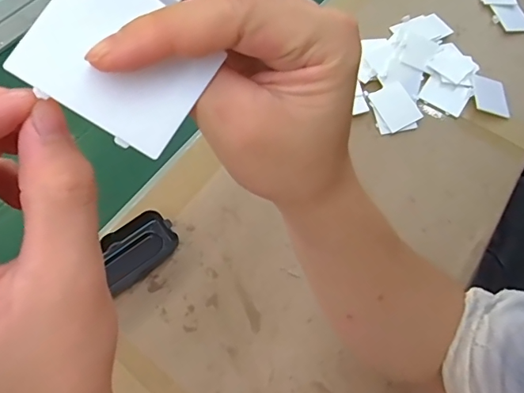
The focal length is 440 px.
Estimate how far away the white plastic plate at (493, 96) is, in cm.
55.2
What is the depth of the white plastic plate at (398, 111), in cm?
54.5
